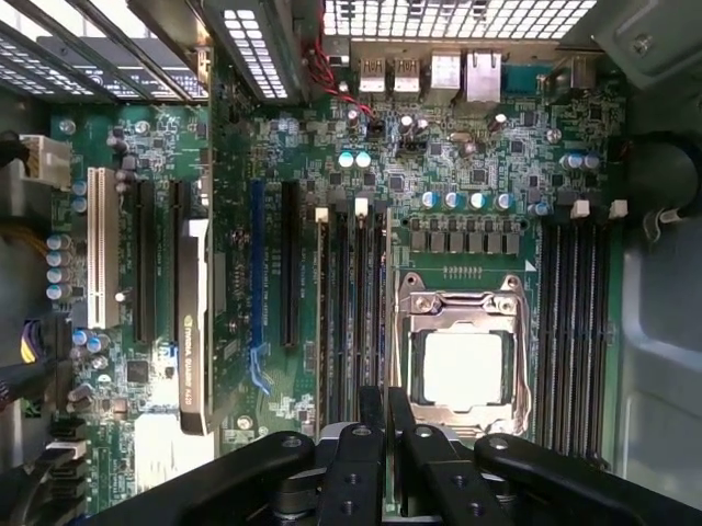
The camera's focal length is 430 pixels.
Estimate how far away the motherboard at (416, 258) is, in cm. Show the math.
True size: about 31.7 cm
Endpoints: (51, 297), (619, 237)
Apparent size = sqrt((619 - 51)^2 + (297 - 237)^2) = 571 px
Distance = focal length * true size / apparent size = 430 * 31.7 / 571 = 23.9 cm
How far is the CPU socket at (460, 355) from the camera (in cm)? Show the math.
True size: about 7.3 cm
Endpoints: (396, 355), (525, 355)
Apparent size = 525 - 396 = 129 px
Distance = focal length * true size / apparent size = 430 * 7.3 / 129 = 24.3 cm
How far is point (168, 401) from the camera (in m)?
0.245
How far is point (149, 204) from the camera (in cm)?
23.6
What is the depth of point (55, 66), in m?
0.192
